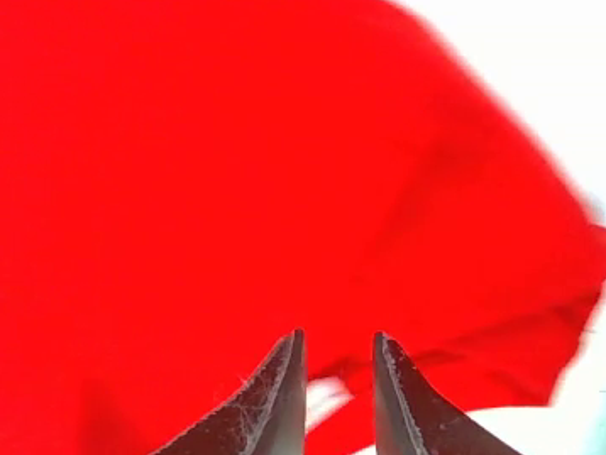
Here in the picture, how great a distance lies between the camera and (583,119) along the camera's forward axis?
0.213 meters

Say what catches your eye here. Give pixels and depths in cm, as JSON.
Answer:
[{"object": "red cloth", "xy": [112, 158], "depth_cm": 19.4}]

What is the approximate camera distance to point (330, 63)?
196mm

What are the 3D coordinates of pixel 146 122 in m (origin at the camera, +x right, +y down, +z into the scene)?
(-0.044, -0.030, 0.193)

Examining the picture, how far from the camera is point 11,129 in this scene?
0.619ft

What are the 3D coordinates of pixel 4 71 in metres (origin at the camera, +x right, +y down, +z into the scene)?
(-0.080, -0.042, 0.185)

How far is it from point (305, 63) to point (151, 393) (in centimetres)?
11.4

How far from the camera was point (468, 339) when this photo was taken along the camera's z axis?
212mm

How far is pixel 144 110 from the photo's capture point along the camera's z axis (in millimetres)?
192

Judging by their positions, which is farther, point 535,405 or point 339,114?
point 535,405

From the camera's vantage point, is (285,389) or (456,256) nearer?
(285,389)

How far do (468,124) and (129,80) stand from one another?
10.0 cm

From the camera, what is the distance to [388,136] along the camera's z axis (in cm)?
20.3

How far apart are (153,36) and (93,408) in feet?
0.381

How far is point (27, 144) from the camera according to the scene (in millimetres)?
190

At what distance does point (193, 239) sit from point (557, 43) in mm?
128

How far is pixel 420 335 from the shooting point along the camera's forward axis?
0.696ft

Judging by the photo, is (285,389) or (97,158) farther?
(97,158)
